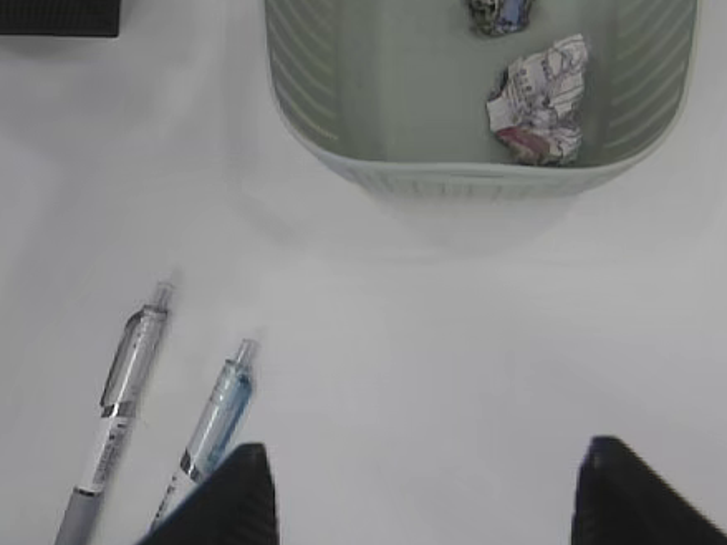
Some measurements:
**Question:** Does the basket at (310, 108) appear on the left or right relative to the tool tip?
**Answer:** Left, that's it.

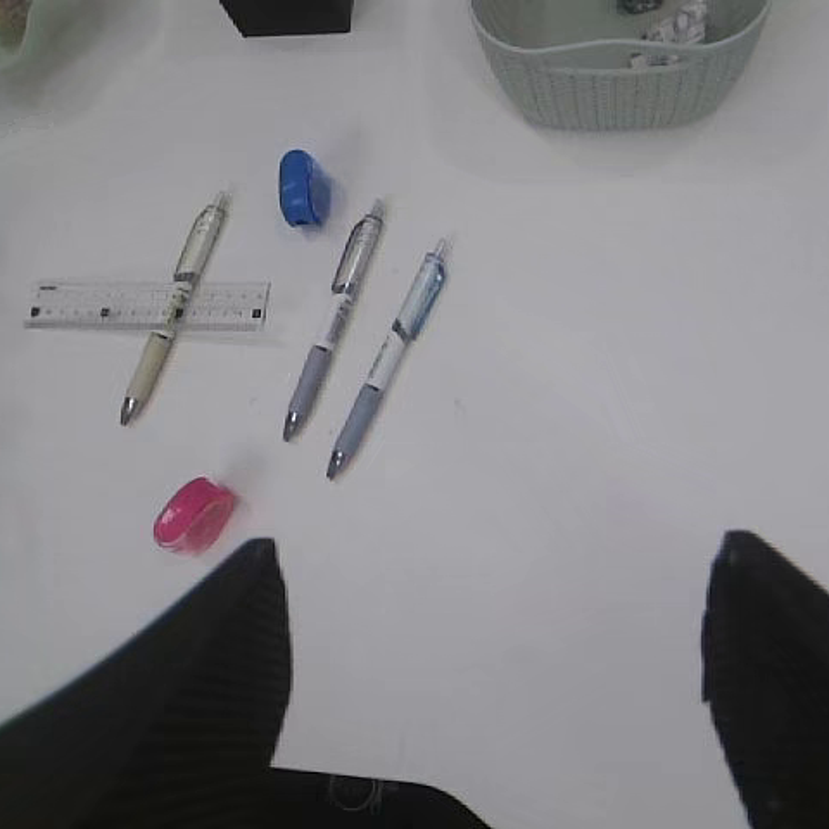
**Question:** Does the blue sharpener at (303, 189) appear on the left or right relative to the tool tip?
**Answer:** Left, that's it.

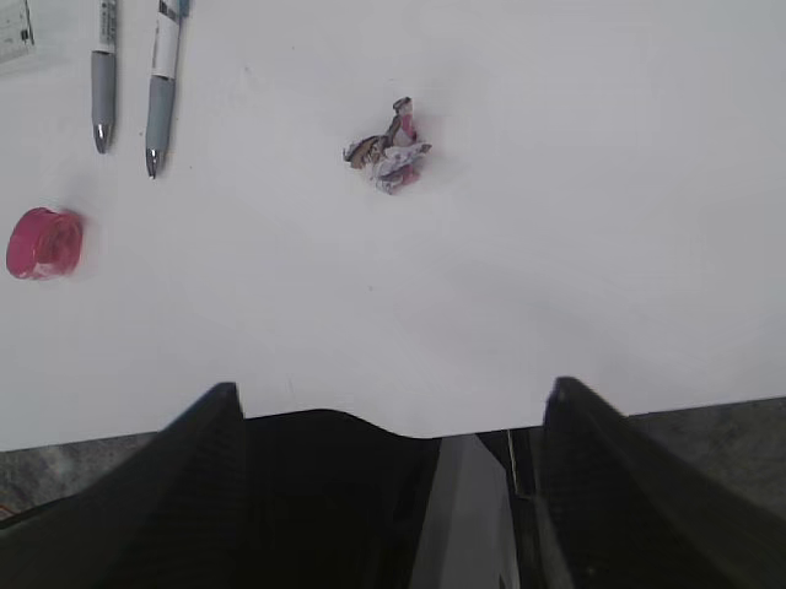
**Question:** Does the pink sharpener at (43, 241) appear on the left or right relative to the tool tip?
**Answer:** Left, that's it.

